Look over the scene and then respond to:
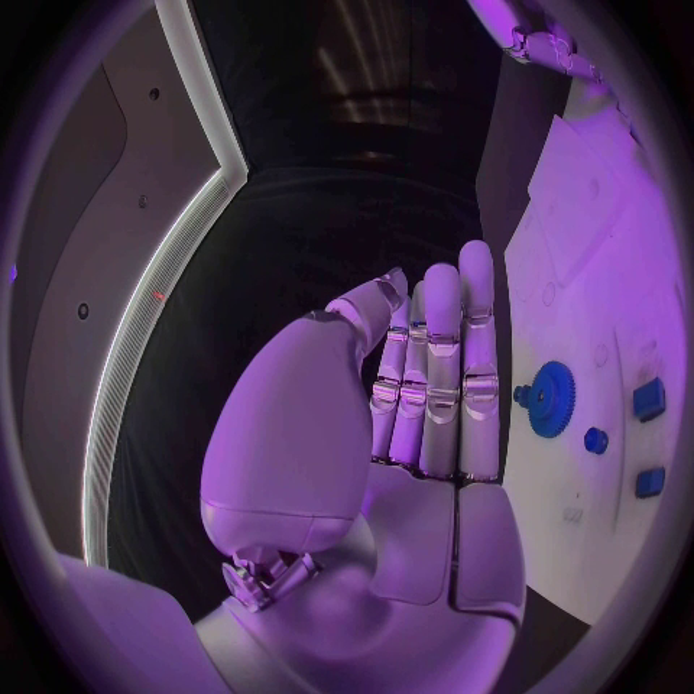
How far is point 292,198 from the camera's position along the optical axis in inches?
36.09

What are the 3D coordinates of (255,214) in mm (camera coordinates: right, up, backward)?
(-546, 617, -967)

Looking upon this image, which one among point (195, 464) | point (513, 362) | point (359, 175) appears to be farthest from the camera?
point (359, 175)

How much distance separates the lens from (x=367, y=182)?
82.5cm

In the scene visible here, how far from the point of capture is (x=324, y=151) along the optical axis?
913 mm

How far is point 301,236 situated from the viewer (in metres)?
0.81

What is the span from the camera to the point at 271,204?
955 millimetres

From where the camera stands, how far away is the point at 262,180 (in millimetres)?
1092

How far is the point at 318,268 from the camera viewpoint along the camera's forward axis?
73.1 centimetres

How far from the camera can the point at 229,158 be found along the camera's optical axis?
1038 mm

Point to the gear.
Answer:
[550,401]

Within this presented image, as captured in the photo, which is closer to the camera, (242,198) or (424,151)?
(424,151)

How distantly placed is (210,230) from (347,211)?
3.344 feet

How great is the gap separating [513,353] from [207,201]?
175.5 cm

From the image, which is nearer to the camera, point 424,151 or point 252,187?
point 424,151

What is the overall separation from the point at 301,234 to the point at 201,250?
790 mm

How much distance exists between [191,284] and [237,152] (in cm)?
86.9

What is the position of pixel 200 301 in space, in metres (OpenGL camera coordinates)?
(-0.787, 0.195, -0.853)
